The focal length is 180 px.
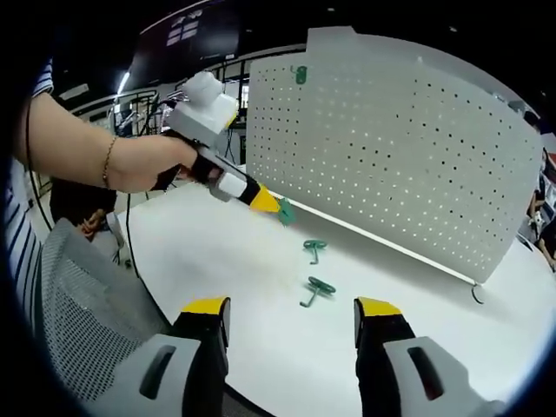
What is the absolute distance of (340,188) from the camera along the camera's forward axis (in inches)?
14.72

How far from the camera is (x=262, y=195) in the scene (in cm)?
22.0

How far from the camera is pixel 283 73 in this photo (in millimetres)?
330

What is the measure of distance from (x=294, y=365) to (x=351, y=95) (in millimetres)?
424

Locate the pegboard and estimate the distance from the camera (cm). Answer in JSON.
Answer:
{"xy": [392, 147], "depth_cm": 27.6}

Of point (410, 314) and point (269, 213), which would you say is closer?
point (410, 314)

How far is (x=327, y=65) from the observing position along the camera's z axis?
27.1 centimetres

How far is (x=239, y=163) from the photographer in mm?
2284

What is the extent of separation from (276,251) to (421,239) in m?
0.29

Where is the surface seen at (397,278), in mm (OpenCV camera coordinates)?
(195, 117, 273)

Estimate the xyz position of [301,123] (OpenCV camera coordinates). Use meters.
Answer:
(0.027, -0.194, 0.366)

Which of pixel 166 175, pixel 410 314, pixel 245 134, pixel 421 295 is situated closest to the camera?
pixel 166 175

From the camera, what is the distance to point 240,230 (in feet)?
1.19

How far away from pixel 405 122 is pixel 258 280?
14.10 inches

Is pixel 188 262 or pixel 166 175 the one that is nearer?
pixel 166 175

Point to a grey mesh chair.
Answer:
(78, 304)

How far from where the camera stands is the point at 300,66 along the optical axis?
30.2 centimetres

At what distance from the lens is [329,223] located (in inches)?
16.07

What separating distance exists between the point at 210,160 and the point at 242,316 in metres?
0.19

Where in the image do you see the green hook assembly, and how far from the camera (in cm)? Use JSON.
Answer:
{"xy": [284, 212], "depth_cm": 25.6}
